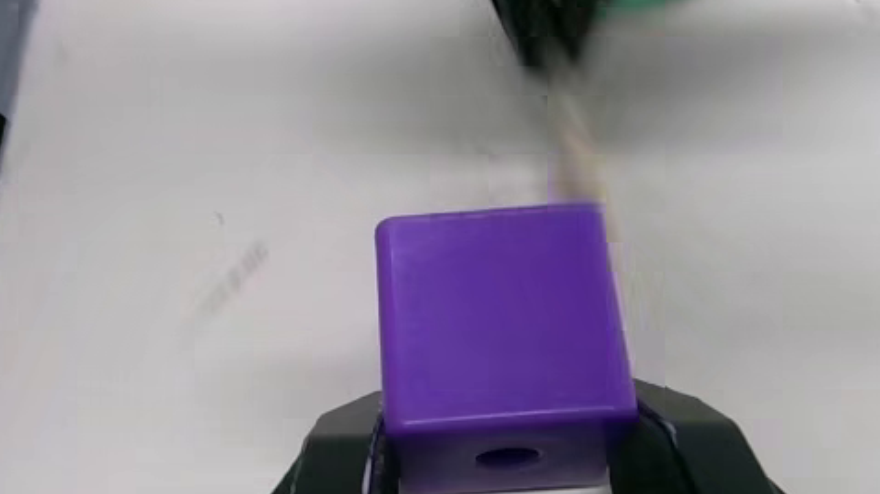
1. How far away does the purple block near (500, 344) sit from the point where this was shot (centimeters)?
8.1
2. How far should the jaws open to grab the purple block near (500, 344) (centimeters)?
2.7
